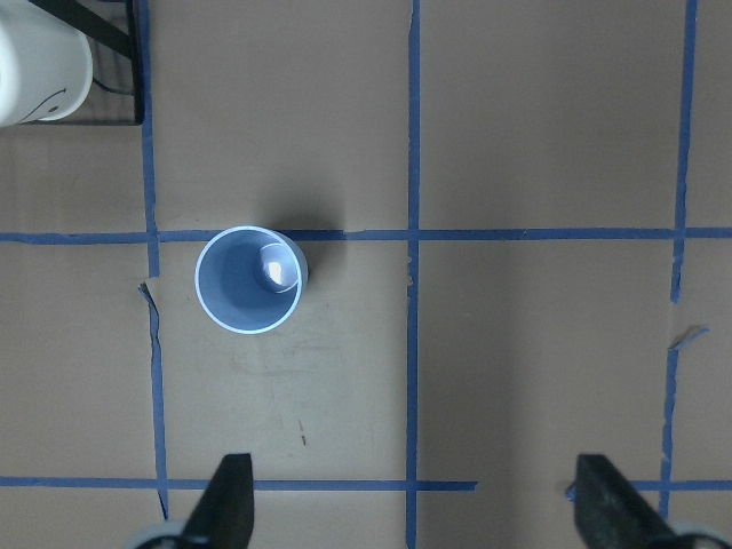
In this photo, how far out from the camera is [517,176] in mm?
480

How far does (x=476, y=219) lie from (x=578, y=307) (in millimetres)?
125

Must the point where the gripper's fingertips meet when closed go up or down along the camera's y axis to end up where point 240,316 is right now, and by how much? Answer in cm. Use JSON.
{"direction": "up", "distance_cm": 2.6}

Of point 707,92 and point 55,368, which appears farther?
point 55,368

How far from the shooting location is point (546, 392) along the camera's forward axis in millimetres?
499

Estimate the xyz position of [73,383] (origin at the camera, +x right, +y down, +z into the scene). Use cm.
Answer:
(-28.3, 10.3, 50.7)

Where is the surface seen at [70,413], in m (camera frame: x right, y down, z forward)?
(-0.288, 0.132, 0.510)

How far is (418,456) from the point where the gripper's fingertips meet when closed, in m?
0.367

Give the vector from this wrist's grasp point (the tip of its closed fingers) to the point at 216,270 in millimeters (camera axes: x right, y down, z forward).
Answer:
(-133, -62, 261)

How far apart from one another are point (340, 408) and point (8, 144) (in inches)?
15.45

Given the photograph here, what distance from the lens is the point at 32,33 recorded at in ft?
1.125

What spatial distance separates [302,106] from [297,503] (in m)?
0.375

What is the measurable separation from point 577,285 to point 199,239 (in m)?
0.351

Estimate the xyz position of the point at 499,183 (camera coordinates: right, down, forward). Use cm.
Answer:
(11.8, -8.4, 48.1)

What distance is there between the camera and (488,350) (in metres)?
0.496

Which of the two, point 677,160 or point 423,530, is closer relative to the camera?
point 677,160

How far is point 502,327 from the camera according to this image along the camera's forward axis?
49.4 centimetres

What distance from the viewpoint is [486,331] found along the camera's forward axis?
494mm

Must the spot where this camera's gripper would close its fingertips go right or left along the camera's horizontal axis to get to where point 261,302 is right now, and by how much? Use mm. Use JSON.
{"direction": "left", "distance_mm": 107}

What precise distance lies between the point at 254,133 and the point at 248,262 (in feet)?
0.385

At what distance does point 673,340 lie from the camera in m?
0.492

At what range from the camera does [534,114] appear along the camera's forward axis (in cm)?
47.4

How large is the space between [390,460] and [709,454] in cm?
30.3

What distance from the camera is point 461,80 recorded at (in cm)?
47.3
